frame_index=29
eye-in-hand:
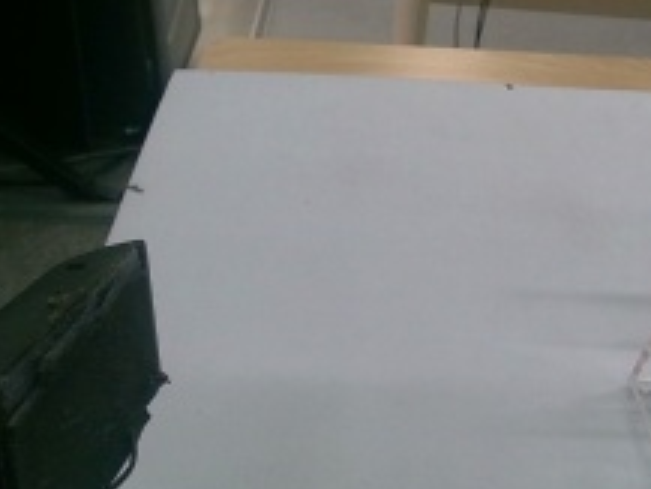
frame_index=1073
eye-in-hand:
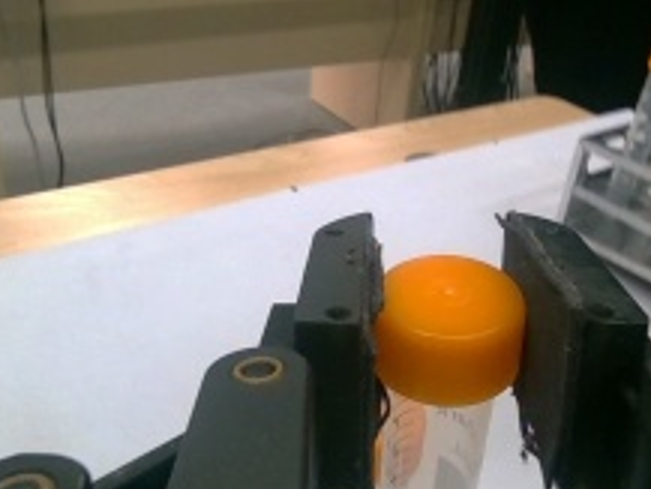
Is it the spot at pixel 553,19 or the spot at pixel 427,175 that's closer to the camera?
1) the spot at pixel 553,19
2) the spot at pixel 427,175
2
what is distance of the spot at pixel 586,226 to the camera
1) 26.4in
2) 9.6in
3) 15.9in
3
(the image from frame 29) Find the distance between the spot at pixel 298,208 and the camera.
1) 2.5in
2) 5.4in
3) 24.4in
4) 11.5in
4
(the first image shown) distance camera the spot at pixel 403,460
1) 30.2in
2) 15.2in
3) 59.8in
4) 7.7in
4
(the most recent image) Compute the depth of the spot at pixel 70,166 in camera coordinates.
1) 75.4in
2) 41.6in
1
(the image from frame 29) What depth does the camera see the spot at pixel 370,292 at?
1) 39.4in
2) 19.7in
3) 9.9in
3
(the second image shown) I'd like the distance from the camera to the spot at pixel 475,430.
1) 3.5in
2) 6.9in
1
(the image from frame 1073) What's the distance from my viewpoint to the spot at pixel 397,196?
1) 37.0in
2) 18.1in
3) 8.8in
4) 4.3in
2
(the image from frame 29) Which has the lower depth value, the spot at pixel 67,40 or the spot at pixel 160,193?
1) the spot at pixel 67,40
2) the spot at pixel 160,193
2
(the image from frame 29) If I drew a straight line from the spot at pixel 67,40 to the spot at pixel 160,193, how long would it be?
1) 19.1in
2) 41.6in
2
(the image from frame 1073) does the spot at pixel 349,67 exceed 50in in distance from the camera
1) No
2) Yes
2
